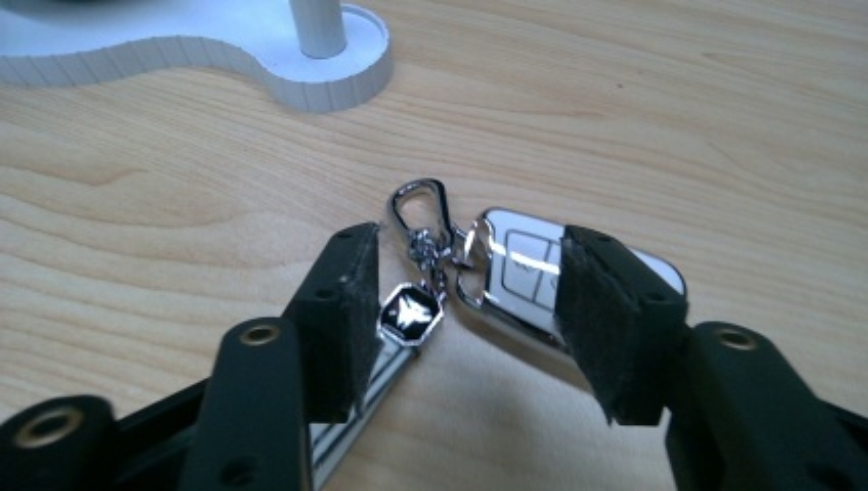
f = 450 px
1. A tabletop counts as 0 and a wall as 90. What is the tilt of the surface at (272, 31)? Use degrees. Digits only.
1
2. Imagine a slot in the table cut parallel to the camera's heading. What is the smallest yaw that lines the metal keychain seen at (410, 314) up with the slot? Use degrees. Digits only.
2
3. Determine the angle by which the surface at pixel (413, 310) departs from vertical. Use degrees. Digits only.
84
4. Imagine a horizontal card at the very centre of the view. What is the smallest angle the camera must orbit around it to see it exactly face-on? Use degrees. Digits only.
32
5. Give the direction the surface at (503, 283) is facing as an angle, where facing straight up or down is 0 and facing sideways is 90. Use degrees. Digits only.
19
